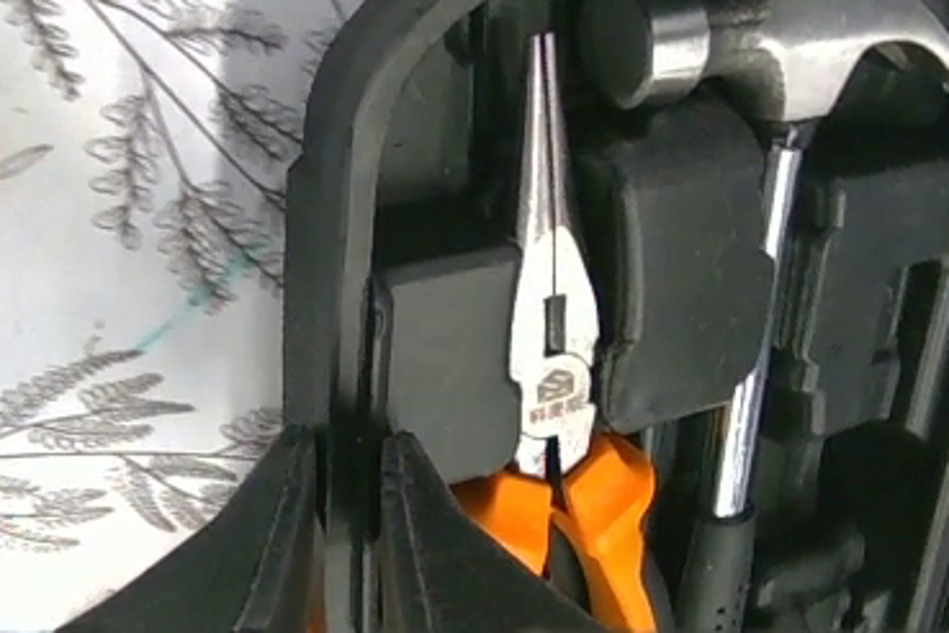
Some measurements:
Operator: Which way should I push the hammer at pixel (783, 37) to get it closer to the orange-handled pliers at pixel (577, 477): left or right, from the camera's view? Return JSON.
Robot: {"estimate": "left"}
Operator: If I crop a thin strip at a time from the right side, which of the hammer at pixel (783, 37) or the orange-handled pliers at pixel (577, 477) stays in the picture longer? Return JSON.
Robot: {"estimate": "the orange-handled pliers"}
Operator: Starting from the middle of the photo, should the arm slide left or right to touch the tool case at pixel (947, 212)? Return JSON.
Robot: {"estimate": "right"}
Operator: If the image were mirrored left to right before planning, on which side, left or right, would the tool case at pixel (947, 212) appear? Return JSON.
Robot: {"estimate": "left"}
